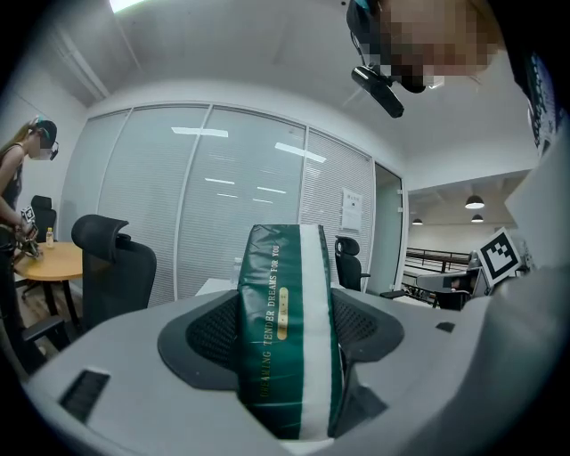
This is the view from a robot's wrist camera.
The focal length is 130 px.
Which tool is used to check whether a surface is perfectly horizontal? A spirit level
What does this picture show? A fisheye view of an office with glass partitions, where a green and white soft package sits in front of the camera and two people wearing head-mounted gear are nearby.
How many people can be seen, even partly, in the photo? Two people
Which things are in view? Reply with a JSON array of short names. ["green and white package", "office chairs", "round wooden table", "glass partition", "people with head-mounted gear", "black and white square marker", "hanging lamps", "ceiling lights"]
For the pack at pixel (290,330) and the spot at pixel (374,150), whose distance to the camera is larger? the spot at pixel (374,150)
